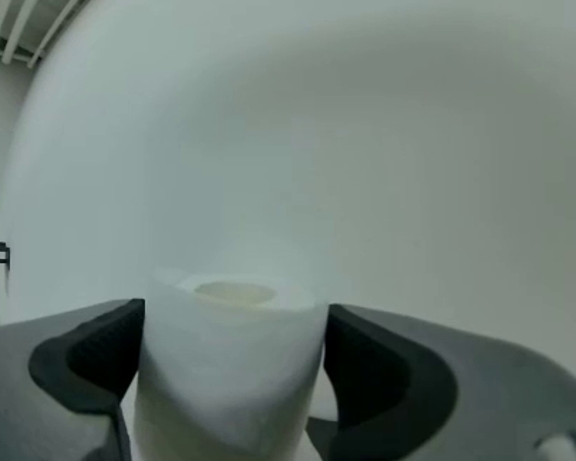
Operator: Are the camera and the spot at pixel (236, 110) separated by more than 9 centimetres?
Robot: Yep
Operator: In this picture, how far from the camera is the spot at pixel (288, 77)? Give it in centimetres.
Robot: 15.1 centimetres
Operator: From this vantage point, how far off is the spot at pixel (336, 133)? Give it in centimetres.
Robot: 14.2 centimetres
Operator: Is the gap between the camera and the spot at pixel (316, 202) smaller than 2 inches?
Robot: Nope
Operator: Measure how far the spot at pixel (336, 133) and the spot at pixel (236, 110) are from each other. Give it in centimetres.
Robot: 8.6 centimetres
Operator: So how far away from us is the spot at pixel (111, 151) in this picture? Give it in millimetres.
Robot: 207 millimetres
